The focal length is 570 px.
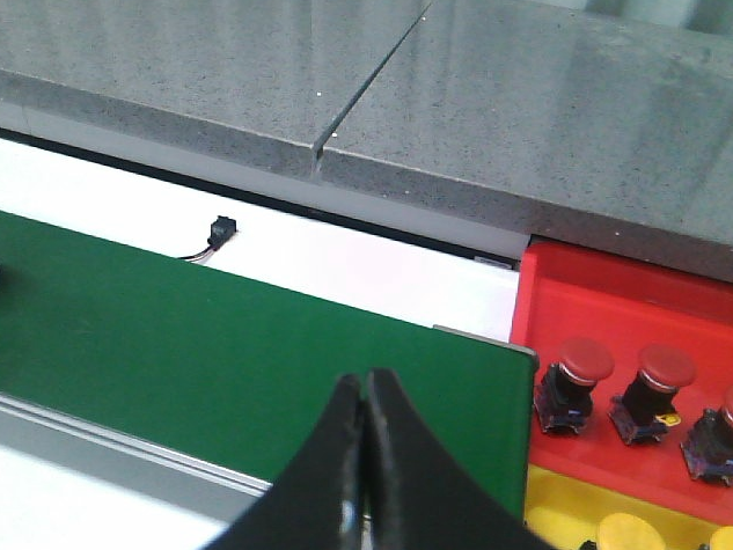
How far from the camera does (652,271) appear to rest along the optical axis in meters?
0.543

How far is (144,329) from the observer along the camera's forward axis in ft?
1.310

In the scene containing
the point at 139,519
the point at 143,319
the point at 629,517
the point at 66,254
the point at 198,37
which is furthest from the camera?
the point at 198,37

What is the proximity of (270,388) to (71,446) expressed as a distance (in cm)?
15.7

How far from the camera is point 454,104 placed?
0.658 meters

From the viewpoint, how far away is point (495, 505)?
0.071 metres

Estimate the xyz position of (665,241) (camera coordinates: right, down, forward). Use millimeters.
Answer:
(263, -30, 509)

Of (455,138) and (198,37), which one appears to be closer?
(455,138)

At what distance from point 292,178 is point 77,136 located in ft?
0.910

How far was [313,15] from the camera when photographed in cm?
84.0

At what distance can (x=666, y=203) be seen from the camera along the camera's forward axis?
535mm

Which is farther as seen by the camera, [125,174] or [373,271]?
[125,174]

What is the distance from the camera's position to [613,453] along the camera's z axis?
435mm

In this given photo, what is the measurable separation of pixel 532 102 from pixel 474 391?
43.2 cm

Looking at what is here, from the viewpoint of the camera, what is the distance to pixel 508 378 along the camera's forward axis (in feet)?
1.299

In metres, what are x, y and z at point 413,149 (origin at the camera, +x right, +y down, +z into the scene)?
(0.047, -0.125, 0.567)

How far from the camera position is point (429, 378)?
390 millimetres

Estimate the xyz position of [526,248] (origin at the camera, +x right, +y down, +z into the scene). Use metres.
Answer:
(0.159, -0.027, 0.571)

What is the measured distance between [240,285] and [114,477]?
0.156m

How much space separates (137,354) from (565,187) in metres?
0.399

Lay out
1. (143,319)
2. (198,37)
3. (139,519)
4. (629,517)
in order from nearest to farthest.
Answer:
(629,517) → (139,519) → (143,319) → (198,37)

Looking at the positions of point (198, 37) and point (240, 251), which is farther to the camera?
point (198, 37)

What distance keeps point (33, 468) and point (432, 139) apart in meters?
0.446
